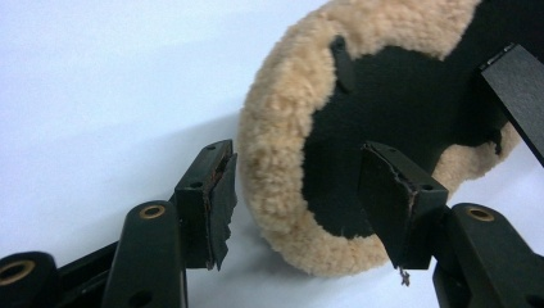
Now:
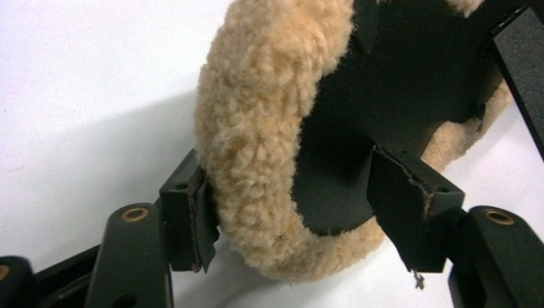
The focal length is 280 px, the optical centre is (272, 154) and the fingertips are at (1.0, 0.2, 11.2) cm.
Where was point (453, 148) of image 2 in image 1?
[464, 167]
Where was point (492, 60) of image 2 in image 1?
[488, 91]
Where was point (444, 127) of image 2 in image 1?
[451, 149]
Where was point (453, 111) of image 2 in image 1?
[458, 135]
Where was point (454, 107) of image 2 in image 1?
[458, 132]
